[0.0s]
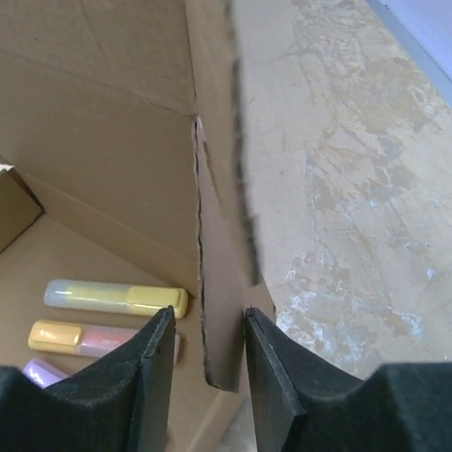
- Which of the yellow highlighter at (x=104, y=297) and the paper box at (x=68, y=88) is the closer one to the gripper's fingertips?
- The paper box
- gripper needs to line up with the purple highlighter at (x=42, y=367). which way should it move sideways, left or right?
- Left
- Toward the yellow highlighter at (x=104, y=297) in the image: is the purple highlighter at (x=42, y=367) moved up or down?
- Up
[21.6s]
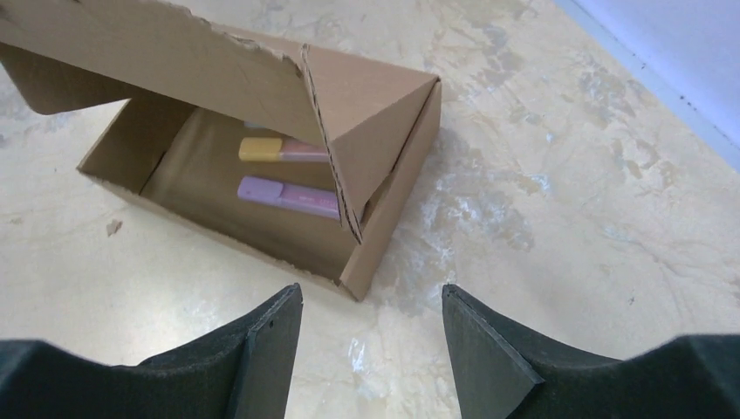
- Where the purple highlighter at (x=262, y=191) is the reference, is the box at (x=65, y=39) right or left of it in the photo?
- Left
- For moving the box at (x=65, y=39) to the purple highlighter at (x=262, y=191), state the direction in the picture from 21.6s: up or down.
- Down
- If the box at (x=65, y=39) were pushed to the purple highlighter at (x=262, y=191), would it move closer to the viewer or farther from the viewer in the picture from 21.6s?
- Farther
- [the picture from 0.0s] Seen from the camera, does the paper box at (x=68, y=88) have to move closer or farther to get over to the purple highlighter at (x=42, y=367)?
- Farther
